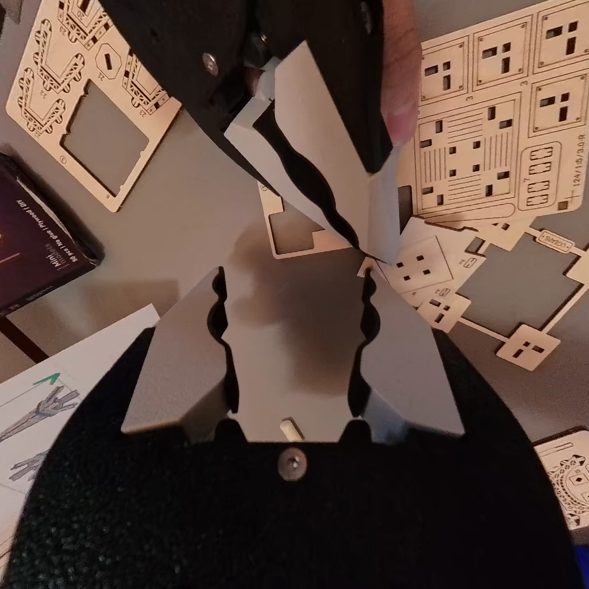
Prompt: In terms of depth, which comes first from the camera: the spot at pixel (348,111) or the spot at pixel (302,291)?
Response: The nearer one is the spot at pixel (348,111).

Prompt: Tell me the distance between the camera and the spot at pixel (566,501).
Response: Its depth is about 18.8 cm.

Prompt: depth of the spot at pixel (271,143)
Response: It's about 10.1 cm away.

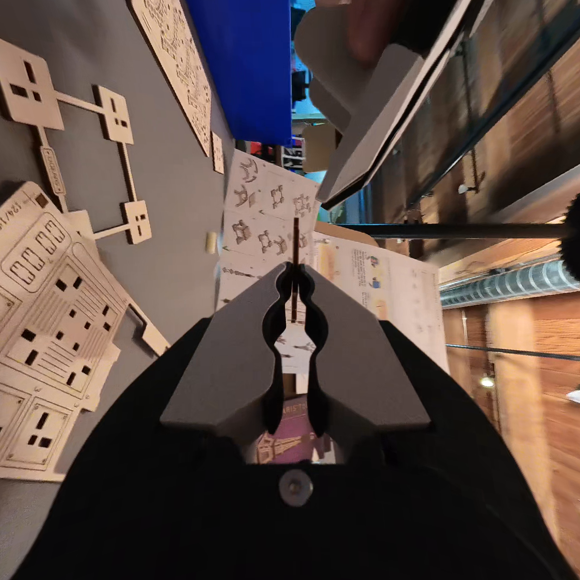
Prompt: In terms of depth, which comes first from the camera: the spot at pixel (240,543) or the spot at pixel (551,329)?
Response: The nearer one is the spot at pixel (240,543).

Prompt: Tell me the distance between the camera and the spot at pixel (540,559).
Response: Its depth is about 4.4 cm.

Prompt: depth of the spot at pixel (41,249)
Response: It's about 11.3 cm away.

